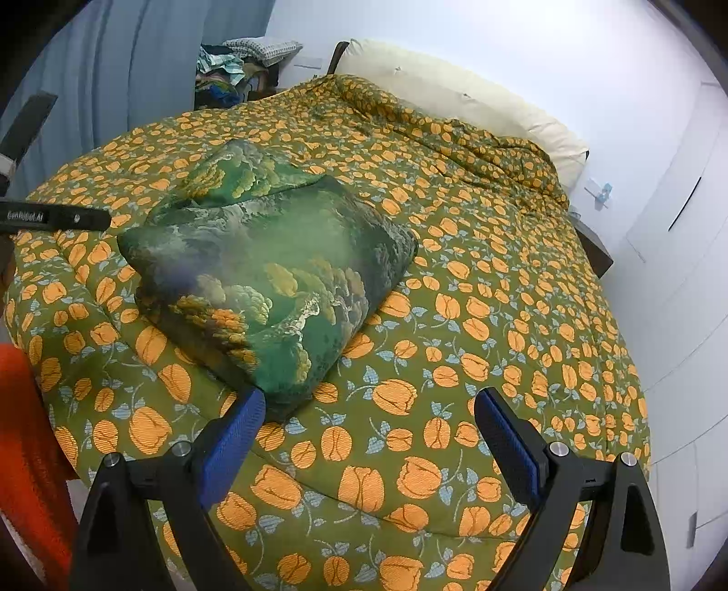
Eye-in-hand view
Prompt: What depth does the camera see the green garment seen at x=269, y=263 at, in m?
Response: The green garment seen at x=269, y=263 sits about 0.229 meters away.

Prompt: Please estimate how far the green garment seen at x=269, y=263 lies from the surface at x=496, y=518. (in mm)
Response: My estimate is 343 millimeters.

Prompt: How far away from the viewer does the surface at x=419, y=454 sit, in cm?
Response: It's about 25.3 centimeters away.

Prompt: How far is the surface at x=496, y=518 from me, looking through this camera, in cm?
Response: Its depth is about 21.5 centimeters.

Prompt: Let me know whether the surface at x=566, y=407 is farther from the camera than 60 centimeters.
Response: No.

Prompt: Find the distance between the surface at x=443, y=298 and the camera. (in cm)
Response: It's about 42.8 centimeters away.

